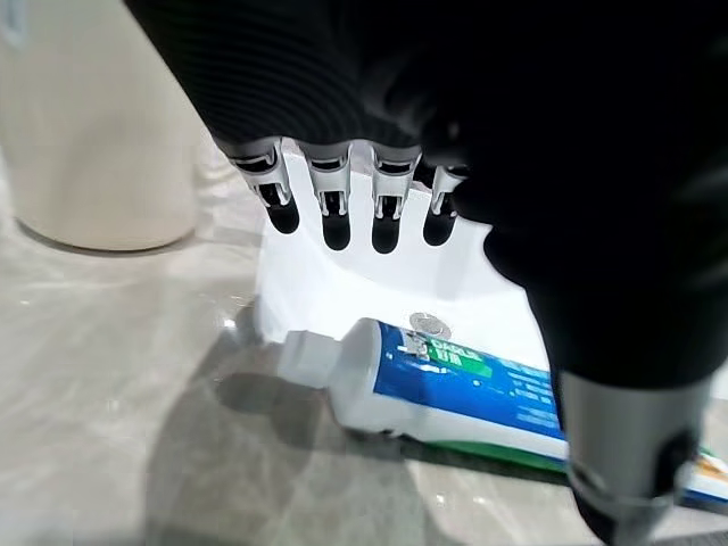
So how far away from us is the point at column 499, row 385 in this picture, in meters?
0.166 meters

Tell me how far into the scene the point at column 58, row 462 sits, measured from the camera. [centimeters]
13.5 centimeters

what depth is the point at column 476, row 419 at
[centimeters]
15.6 centimeters

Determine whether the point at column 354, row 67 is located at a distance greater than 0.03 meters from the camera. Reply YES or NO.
YES

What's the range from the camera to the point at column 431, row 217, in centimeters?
16.4 centimeters

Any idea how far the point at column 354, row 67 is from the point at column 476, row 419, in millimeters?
142 millimeters

